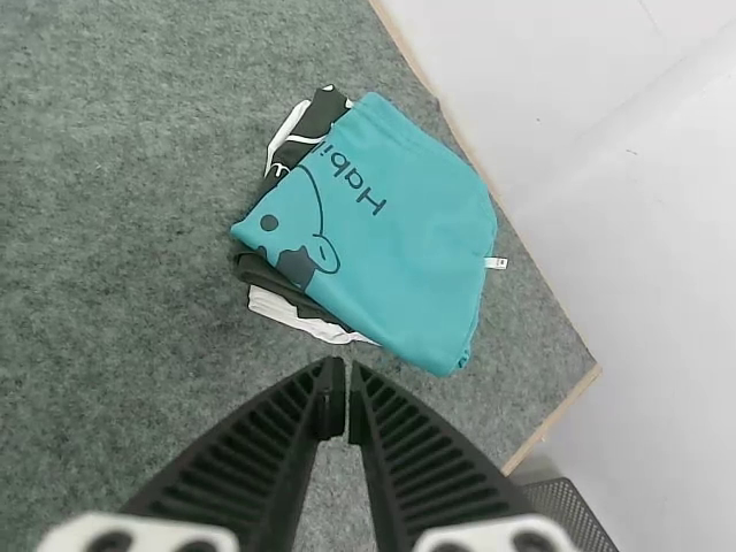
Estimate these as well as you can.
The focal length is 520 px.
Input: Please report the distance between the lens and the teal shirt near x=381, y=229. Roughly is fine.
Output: I'd say 12 in.
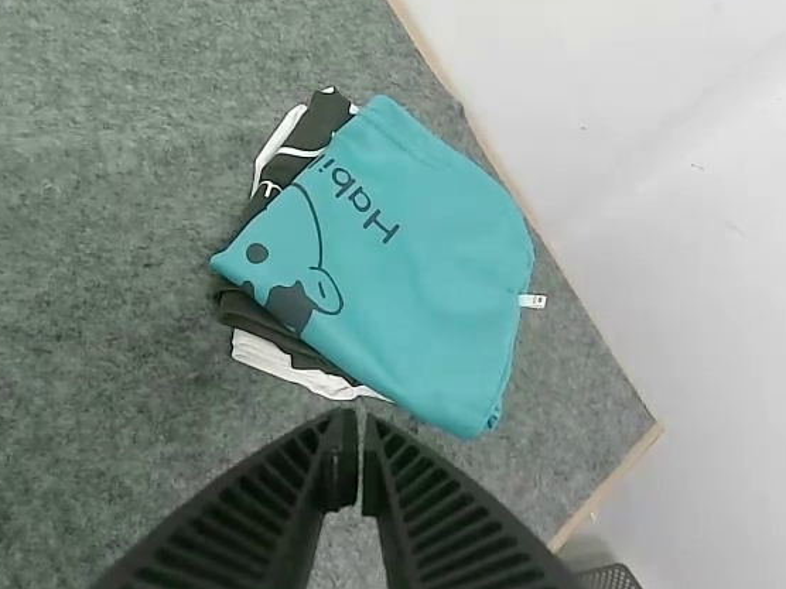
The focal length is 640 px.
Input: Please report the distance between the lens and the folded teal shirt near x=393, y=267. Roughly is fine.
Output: I'd say 13 in.
